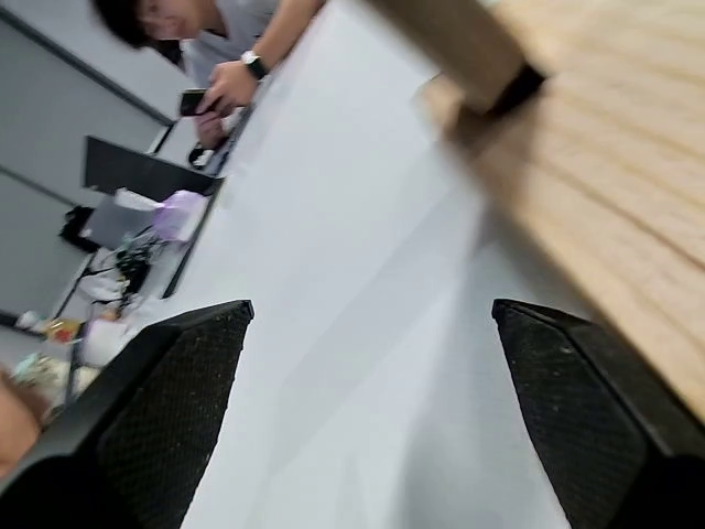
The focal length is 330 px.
the surface at x=571, y=121 depth from viewpoint (inches) = 4.2
the surface at x=660, y=137 camera range (inches) = 3.4
the surface at x=670, y=333 range from camera (inches) = 2.7
depth to the surface at x=431, y=514 (inches) = 3.7
the surface at x=217, y=314 depth (inches) = 3.3
straight-line distance the surface at x=217, y=314 to the surface at x=670, y=333 (inches) = 3.9
lens-to-surface at x=638, y=294 distance (inches) = 3.0
sensor-to-surface at x=289, y=42 distance (inches) = 29.9
